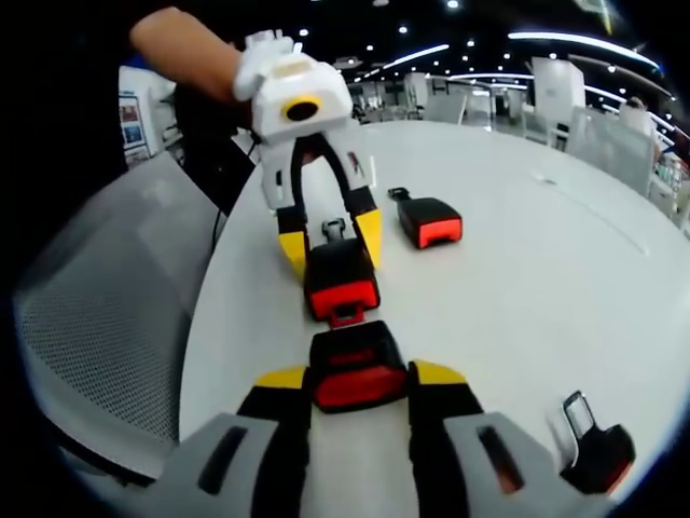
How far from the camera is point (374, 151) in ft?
1.934

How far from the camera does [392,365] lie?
0.103m

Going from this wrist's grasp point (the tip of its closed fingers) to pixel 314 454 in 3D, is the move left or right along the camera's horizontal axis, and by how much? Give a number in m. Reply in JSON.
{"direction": "left", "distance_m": 0.025}

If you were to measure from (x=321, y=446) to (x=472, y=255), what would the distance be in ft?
0.631

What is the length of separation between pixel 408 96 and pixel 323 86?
6.258 metres

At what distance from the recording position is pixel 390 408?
0.350ft

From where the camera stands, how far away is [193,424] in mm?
102

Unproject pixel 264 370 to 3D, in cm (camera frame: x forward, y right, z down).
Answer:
(13.6, -6.0, 7.2)

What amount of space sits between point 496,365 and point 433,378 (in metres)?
0.059

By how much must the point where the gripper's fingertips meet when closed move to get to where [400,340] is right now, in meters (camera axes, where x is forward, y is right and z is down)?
(0.015, 0.027, -0.013)

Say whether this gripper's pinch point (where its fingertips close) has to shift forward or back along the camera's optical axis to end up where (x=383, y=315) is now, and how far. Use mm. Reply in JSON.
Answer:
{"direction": "forward", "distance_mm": 33}

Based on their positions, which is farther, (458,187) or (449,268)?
(458,187)

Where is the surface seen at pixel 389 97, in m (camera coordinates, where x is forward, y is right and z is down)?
(4.722, 0.962, -4.351)

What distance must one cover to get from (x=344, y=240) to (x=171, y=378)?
0.211 metres

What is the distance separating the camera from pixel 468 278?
170mm

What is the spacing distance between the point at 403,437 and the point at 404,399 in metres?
0.023

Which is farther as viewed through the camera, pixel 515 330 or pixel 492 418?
pixel 515 330

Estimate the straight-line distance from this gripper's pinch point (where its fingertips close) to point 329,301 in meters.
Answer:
0.048

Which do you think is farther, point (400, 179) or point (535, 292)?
point (400, 179)

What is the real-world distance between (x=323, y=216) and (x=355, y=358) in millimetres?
225

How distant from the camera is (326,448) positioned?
93mm

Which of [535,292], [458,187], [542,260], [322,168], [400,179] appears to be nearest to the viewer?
[535,292]

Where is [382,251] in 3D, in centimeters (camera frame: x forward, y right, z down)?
(21.6, 2.8, -1.2)

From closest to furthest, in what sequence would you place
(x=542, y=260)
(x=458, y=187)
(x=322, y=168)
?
1. (x=542, y=260)
2. (x=458, y=187)
3. (x=322, y=168)

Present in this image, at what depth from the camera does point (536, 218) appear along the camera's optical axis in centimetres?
22.0

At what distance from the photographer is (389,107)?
4.598 m

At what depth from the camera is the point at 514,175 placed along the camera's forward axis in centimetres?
34.3
